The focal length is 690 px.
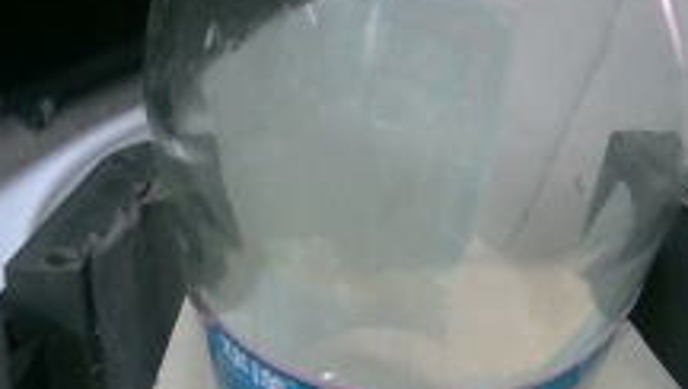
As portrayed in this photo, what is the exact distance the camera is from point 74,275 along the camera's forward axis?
2.70 inches

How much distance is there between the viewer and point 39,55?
1.301m

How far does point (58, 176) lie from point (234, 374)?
12.6 cm

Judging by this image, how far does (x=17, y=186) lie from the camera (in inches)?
7.28

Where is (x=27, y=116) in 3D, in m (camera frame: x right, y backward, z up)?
(-0.653, -1.407, 0.162)

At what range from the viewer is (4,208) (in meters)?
0.179

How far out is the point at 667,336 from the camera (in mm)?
90

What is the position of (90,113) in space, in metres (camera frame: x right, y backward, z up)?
(-0.532, -1.440, 0.172)

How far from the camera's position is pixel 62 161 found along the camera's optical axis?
0.190m

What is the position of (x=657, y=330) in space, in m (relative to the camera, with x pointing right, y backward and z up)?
(0.041, -0.092, -0.017)

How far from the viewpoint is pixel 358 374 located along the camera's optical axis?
0.070 m

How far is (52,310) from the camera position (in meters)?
0.070

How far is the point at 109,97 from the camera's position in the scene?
1.466m
